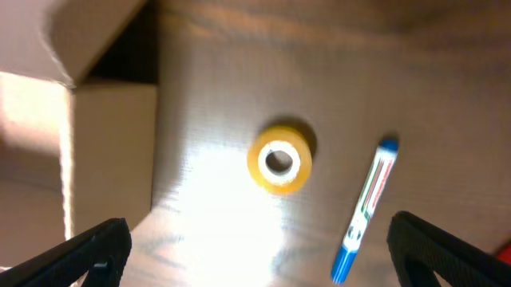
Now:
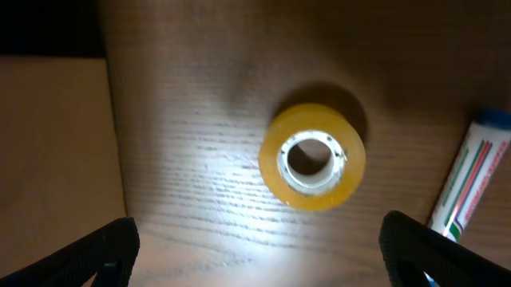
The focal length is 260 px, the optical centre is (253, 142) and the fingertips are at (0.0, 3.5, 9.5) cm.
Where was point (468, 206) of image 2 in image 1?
[372, 202]
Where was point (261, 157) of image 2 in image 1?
[248, 156]
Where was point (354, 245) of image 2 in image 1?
[305, 223]
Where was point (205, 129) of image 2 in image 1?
[214, 136]
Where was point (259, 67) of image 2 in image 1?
[253, 101]
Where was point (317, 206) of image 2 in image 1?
[280, 192]
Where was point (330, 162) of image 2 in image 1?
[291, 165]
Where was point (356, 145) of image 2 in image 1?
[307, 156]
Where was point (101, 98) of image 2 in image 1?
[150, 110]
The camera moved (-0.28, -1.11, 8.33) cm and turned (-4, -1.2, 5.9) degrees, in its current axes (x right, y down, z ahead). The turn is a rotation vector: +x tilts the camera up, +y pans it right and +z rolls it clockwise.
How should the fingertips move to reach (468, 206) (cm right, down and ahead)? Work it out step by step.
Match in image 1: (372, 202)
Lens distortion: small
Without the rotation = (372, 202) rotated by (4, 1.2, -5.9) degrees = (382, 171)
Shift in x = 382 - 468 = -86 px
Pixels from centre = 382 - 253 = 129 px
Depth = (focal length · move right - pixels from centre · move ahead) / shift = (260 · (-0.28) - 129 · 8.33) / (-86) = (-72.8 - 1074.57) / (-86) = -1147.37 / (-86) = 13.3 cm
Right of the camera ≈ 11.2 cm
Down from the camera ≈ 3.3 cm
From the fingertips = (right, down, depth) - fingertips = (11.2, 3.3, 13.3) - (0.0, 3.5, 9.5) = (11.2, -0.2, 3.8) cm
If I closed now, would that point be between the fingertips? no
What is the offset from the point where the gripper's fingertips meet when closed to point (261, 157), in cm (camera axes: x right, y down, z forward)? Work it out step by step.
Match in image 1: (248, 156)
Lens distortion: small
Without the rotation = (248, 156) rotated by (4, 1.2, -5.9) degrees = (254, 138)
Shift in y = 138 - 157 = -19 px
Pixels from centre = 138 - 142 = -4 px
Depth = (focal length · move down - pixels from centre · move ahead) / shift = (260 · (-1.11) - (-4) · 8.33) / (-19) = (-288.6 - (-33.32)) / (-19) = -255.28 / (-19) = 13.4 cm
Right of the camera = (x - centre x) · depth / focal length = (261 - 253) · 13.4 / 260 = 0.4 cm
Down from the camera = (y - centre y) · depth / focal length = (157 - 142) · 13.4 / 260 = 0.8 cm
From the fingertips = (right, down, depth) - fingertips = (0.4, 0.8, 13.4) - (0.0, 3.5, 9.5) = (0.4, -2.7, 3.9) cm
If I closed now, would that point be between the fingertips? no
